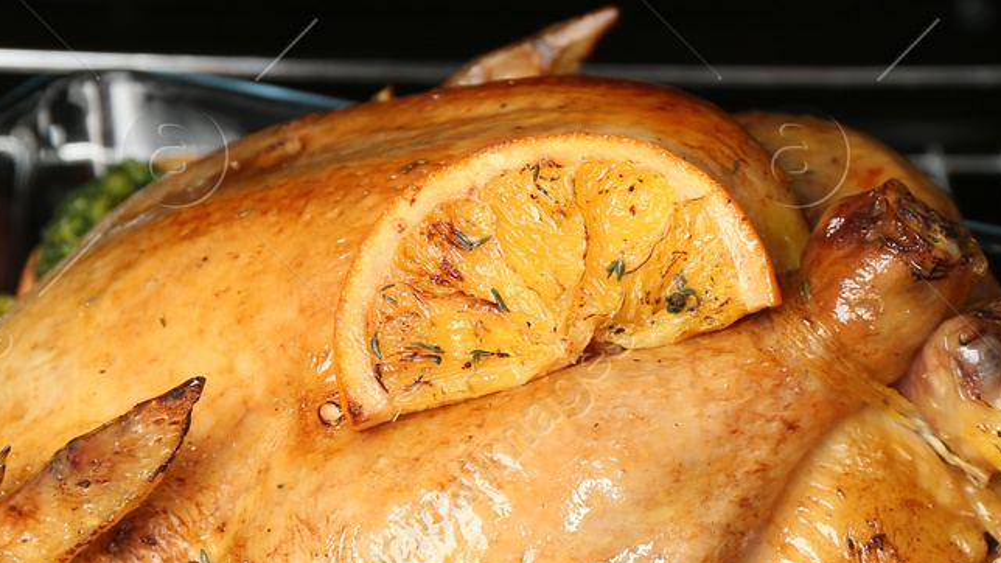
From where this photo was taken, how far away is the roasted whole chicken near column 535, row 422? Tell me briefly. Somewhere near 58.8 cm.
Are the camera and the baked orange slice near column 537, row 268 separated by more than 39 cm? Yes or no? Yes
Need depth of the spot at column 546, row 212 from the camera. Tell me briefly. Its depth is about 59.2 cm.
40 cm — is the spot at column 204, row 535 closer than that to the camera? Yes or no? No
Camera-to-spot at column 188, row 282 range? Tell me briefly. 62.6 cm, roughly.
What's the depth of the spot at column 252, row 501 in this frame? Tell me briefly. The spot at column 252, row 501 sits about 60.6 cm away.
